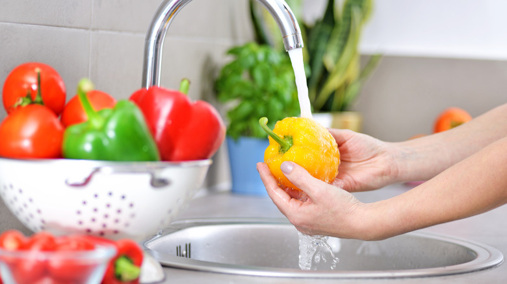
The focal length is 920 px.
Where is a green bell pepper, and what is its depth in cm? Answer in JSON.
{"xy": [109, 133], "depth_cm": 81.1}
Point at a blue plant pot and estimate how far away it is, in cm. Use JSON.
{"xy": [246, 165], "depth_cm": 170.9}
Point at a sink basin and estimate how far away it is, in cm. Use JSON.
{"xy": [283, 252], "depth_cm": 137.5}
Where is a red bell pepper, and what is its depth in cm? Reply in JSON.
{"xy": [181, 123], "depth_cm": 87.4}
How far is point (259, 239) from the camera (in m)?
1.368
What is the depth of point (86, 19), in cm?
121.2
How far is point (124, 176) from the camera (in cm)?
82.0
